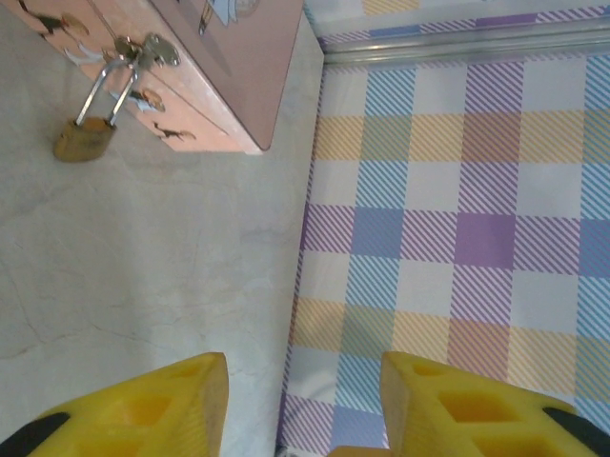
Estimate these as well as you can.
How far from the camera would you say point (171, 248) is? 0.329 metres
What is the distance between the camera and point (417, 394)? 0.068 metres
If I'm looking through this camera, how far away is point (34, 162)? 0.211 metres
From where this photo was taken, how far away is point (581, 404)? 0.539 metres
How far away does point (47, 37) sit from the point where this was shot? 0.208 metres
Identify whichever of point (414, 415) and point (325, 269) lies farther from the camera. point (325, 269)
